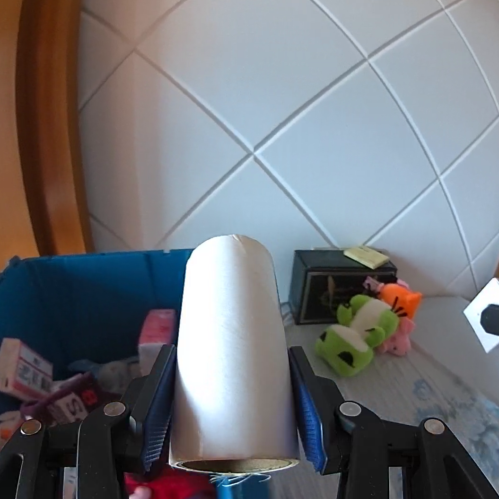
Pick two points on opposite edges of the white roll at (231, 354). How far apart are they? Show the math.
Actual size ≈ 4.2 cm
Endpoints: (177, 354), (287, 354)
Apparent size = 287 - 177 = 110 px
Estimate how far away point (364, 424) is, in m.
0.07
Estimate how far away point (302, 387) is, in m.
0.09
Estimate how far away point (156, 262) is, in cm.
51.2
